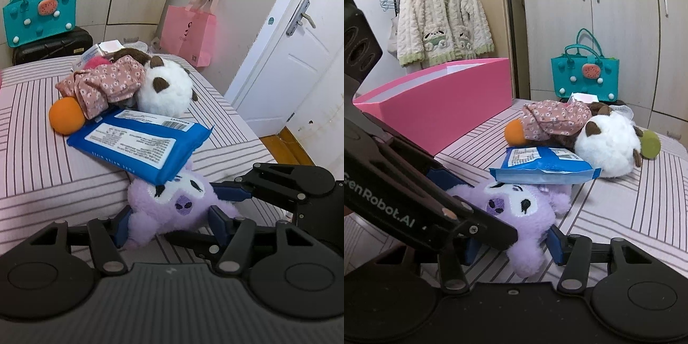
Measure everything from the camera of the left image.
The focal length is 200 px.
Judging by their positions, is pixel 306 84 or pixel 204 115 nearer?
pixel 204 115

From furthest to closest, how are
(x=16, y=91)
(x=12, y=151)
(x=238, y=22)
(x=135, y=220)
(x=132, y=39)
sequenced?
1. (x=132, y=39)
2. (x=238, y=22)
3. (x=16, y=91)
4. (x=12, y=151)
5. (x=135, y=220)

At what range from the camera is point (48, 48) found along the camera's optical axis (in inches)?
21.23

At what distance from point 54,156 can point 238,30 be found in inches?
32.08

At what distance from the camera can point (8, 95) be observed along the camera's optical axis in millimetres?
196

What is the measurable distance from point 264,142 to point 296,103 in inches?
16.57

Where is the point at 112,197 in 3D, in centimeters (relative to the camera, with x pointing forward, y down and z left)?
(17.6, 2.4, 5.5)

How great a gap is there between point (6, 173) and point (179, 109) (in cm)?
20.8

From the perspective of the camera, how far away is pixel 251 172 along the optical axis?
0.629 ft

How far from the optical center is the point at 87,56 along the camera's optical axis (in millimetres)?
223

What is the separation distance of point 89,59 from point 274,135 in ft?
5.57

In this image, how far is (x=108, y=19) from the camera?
76.9 cm

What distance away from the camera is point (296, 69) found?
0.86 metres

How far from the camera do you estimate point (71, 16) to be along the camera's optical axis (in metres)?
0.52

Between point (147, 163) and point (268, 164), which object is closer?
point (147, 163)

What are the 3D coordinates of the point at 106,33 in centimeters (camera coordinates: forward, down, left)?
(83.8, -74.8, 35.6)

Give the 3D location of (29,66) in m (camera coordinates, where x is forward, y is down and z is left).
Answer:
(0.242, -0.181, 0.251)

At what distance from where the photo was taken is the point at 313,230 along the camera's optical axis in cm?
10.9

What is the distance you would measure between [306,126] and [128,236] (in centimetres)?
172.4

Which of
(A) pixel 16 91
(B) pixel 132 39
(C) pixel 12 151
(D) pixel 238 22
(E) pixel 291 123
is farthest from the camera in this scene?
(E) pixel 291 123

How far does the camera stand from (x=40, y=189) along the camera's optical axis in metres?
0.15

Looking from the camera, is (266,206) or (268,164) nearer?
(268,164)

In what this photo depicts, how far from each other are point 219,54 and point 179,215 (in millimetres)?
844
